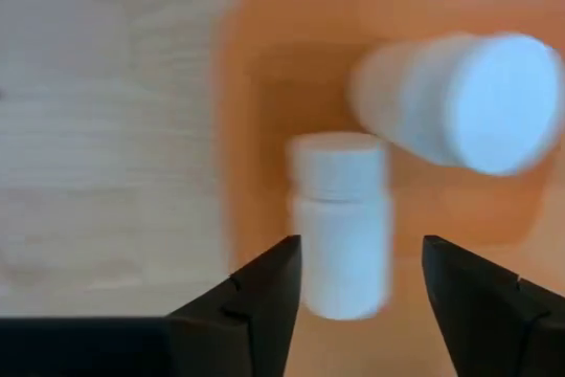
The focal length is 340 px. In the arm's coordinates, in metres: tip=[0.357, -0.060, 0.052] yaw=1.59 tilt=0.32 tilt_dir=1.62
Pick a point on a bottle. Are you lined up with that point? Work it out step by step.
Bottle: pixel (341, 203)
Spot straight below the gripper: (341, 226)
Error right in the picture ≈ 0.000 m
Error up in the picture ≈ 0.008 m
Picture right, in the arm's axes = (cos(yaw), sin(yaw)) = (cos(1.59), sin(1.59)) = (-0.019, 1.000)
Picture up, in the arm's axes = (-sin(yaw), cos(yaw)) = (-1.000, -0.019)
Move = error right × picture right + error up × picture up = 0.000 × (-0.019, 1.000) + 0.008 × (-1.000, -0.019) = (-0.008, 0.000) m
Goal = tip + move = (0.357, -0.060) + (-0.008, 0.000) = (0.349, -0.060) m
Distance to move = √((-0.008)² + 0.000²) = 0.008 m
Lined up (within 0.02 m)? 0.008 < 0.02, so yes
